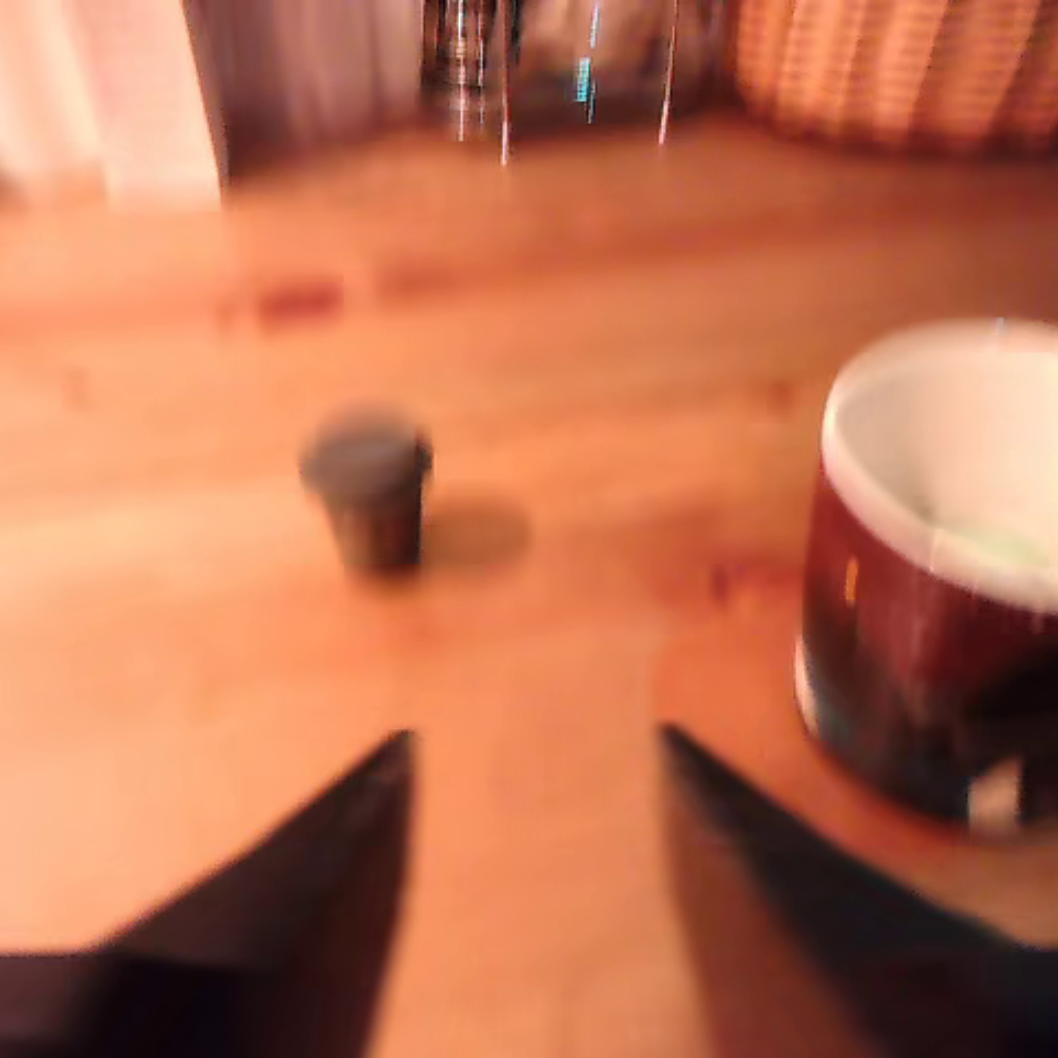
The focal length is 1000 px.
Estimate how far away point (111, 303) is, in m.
0.413
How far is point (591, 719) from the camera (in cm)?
25.0
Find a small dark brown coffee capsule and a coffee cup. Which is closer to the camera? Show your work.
Small dark brown coffee capsule: at (366, 490), depth ≈ 25.6 cm
Coffee cup: at (1003, 596), depth ≈ 17.1 cm
Depths: 17.1 < 25.6
Closer to the camera: coffee cup
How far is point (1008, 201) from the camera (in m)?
0.454
